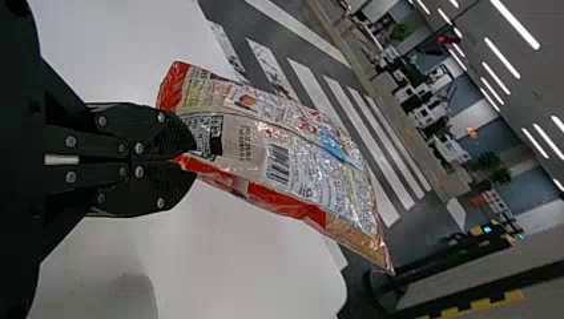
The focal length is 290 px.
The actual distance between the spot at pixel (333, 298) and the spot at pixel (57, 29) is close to 0.5 metres.
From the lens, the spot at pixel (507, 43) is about 5.8 metres away.
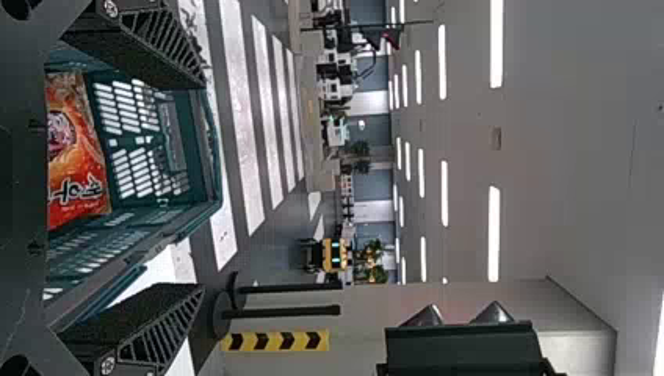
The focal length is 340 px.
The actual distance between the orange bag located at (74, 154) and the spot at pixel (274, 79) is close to 4.5 metres.
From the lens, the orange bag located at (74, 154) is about 0.3 metres away.
